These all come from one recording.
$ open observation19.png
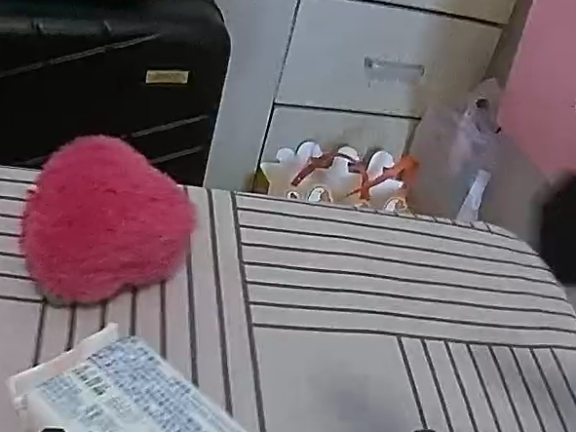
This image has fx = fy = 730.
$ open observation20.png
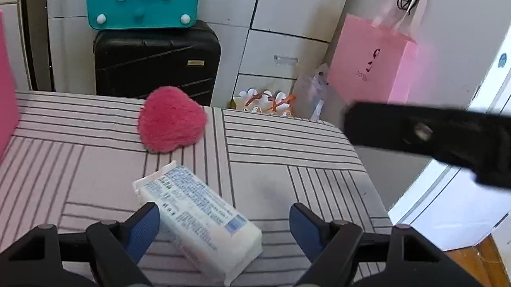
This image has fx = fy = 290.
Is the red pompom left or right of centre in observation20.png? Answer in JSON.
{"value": "left"}

